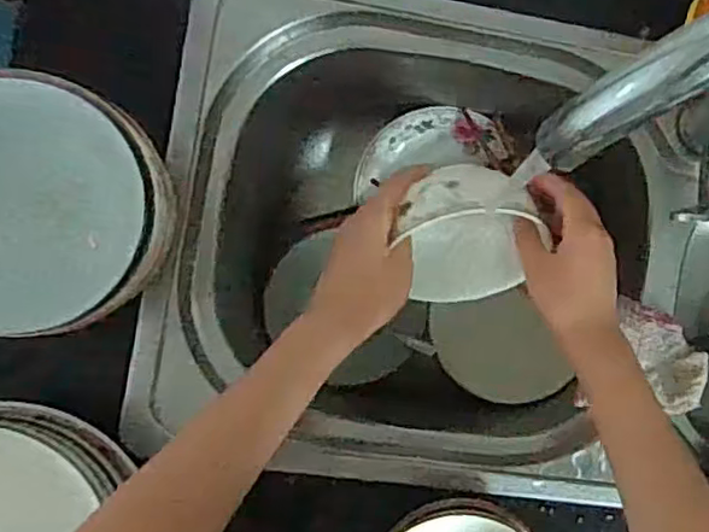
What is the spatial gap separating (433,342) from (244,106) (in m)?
0.264

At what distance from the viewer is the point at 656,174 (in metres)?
0.571

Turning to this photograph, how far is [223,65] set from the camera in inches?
23.86

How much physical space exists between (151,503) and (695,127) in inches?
17.84

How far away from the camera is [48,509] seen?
0.597m

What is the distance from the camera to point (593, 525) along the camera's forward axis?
0.551m

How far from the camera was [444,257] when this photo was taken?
0.596 metres

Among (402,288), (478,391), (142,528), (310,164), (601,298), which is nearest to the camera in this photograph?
(142,528)

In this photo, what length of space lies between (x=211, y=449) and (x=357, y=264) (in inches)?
5.82

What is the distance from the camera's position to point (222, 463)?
0.441m

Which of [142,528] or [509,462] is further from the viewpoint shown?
[509,462]

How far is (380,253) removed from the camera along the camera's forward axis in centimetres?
51.4

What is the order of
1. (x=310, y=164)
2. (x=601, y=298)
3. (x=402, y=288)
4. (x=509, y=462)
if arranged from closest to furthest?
(x=601, y=298)
(x=402, y=288)
(x=509, y=462)
(x=310, y=164)

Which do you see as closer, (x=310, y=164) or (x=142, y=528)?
(x=142, y=528)

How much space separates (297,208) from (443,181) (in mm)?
265

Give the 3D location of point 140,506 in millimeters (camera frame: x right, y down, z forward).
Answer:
(-102, 122, 412)

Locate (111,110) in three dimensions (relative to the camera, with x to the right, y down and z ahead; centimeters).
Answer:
(-13.6, -9.2, 49.2)

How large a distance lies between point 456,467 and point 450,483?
1.7 centimetres

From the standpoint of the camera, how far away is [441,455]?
0.594 metres

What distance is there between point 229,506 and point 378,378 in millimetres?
261

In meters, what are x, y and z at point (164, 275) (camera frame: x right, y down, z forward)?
(-0.129, 0.008, 0.589)

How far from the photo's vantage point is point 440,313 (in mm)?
702

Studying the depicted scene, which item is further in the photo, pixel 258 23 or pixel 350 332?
pixel 258 23
